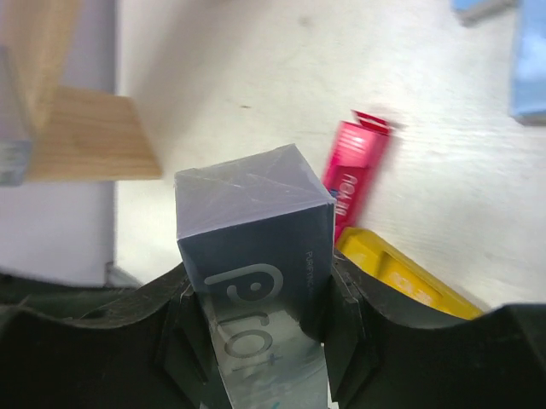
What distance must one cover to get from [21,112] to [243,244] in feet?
1.450

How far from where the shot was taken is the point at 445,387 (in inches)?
1.83

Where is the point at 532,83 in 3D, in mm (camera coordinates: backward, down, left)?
(-219, -79, -173)

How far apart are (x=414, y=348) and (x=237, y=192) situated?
0.060 meters

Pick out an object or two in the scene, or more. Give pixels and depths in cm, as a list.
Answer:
- carton (256, 247): 8.8 cm

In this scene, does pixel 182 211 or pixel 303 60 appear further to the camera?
pixel 303 60

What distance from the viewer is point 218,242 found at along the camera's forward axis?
8.4cm

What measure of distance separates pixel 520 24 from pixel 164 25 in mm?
529

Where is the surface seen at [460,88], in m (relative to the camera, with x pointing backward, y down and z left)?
(-0.281, -0.097, -0.160)

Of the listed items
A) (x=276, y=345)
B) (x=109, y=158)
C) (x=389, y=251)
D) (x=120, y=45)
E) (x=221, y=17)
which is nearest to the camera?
(x=276, y=345)

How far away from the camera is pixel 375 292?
0.289ft

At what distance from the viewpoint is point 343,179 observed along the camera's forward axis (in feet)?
1.083

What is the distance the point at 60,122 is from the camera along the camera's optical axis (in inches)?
21.04

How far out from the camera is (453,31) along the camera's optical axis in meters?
0.281

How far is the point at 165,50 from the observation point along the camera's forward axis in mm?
575

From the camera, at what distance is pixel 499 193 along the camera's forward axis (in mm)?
267

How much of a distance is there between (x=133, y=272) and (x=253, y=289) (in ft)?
2.251

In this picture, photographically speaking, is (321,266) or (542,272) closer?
(321,266)
